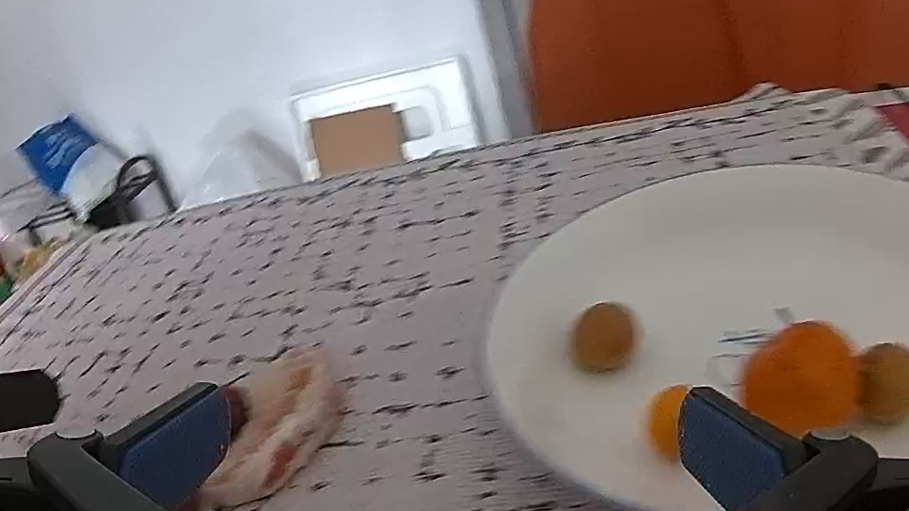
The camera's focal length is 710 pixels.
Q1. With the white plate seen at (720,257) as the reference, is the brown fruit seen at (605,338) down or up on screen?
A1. Down.

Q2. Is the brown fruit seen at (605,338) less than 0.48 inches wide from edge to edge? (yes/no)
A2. No.

